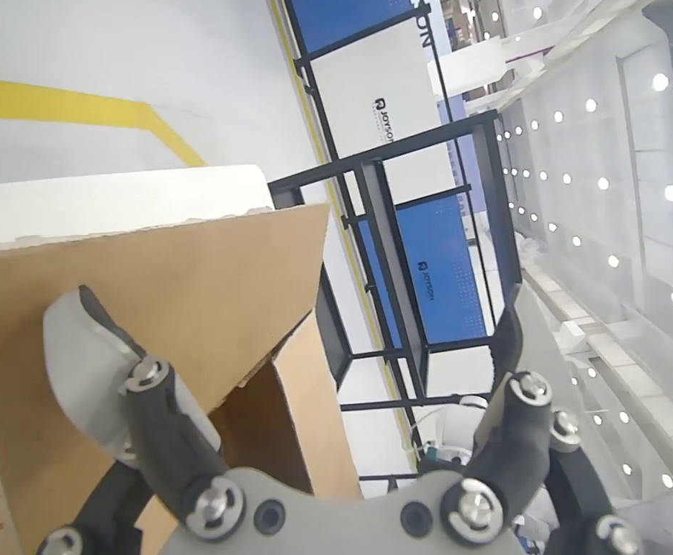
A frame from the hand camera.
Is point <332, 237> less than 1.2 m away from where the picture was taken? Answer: No.
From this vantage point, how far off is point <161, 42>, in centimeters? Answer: Roughly 137.7 cm.
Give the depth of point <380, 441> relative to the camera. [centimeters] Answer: Roughly 274.6 cm.
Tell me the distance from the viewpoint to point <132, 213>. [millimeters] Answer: Roughly 380 mm.
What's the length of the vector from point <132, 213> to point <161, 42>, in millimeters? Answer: Roughly 1431 mm.
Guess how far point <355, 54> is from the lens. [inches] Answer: Roughly 105.8 in.
